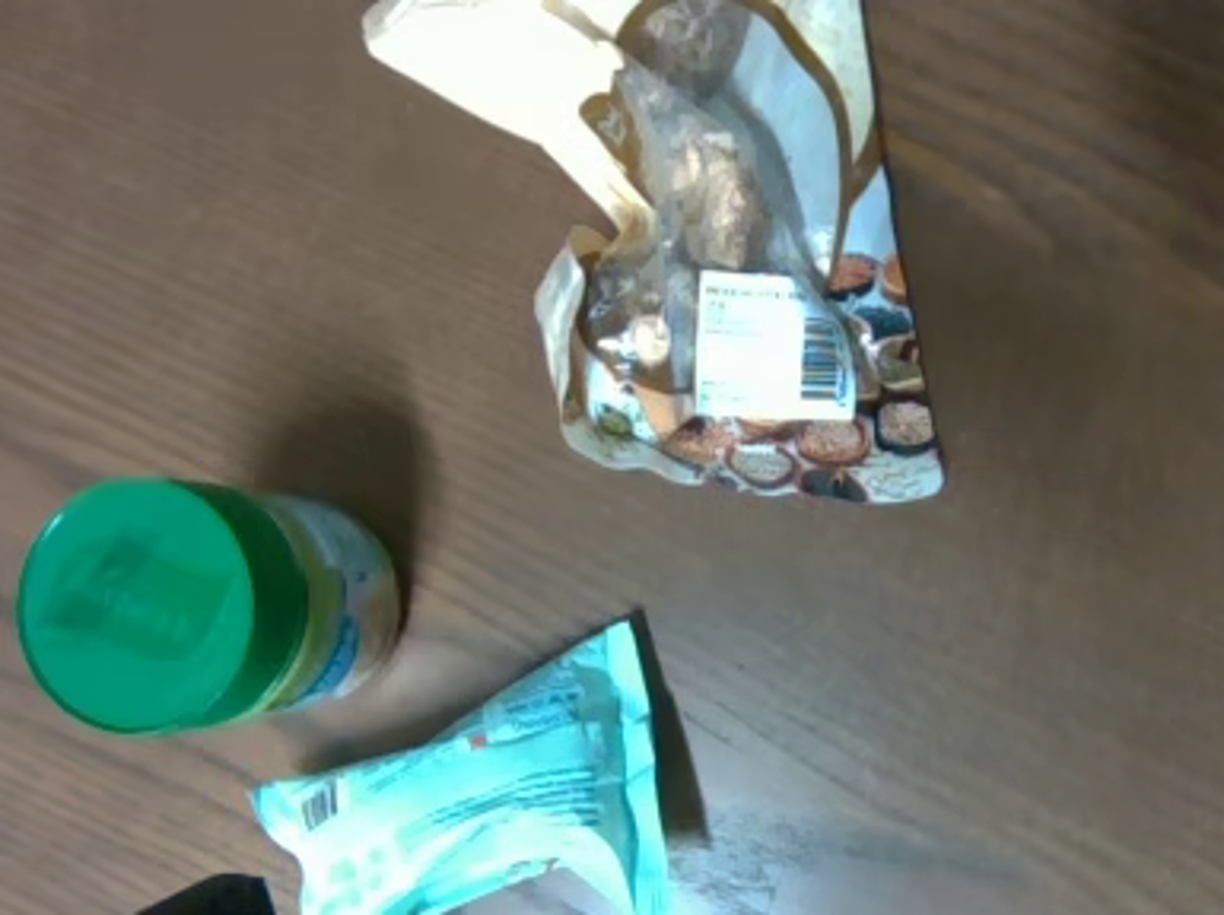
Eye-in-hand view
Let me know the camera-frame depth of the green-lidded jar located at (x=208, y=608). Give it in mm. 255
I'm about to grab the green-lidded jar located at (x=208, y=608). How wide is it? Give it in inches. 2.4
